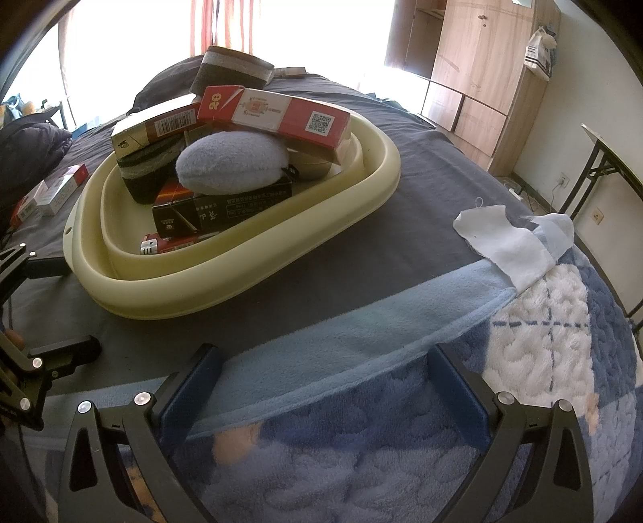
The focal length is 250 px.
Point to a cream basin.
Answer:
(249, 262)

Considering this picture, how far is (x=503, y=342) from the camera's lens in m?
0.096

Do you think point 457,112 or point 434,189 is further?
point 457,112

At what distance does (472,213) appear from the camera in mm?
158

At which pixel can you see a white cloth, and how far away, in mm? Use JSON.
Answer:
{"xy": [506, 241], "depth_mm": 141}

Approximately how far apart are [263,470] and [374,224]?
0.481ft

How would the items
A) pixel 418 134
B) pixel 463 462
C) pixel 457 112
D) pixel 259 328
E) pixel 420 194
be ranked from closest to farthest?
pixel 463 462
pixel 259 328
pixel 420 194
pixel 418 134
pixel 457 112

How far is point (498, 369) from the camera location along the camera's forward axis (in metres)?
0.087

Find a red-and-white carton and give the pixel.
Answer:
(64, 189)

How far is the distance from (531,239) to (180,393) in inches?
9.06

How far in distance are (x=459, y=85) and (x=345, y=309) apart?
1.961m

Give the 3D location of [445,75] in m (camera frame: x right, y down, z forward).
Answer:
(0.910, -1.457, 1.234)

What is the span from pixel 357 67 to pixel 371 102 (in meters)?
1.778

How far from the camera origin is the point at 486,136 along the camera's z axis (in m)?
1.214

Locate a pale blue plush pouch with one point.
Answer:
[231,161]

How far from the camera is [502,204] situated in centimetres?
17.4

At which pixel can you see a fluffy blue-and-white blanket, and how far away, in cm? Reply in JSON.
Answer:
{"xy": [523, 342], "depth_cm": 9.3}

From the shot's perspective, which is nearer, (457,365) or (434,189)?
(457,365)

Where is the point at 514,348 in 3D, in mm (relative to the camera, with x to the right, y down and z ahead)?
(96, 38, 92)

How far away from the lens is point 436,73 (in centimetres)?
129.1

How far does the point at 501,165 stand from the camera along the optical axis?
1.334 m

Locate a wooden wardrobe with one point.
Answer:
[482,77]

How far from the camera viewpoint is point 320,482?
66 mm
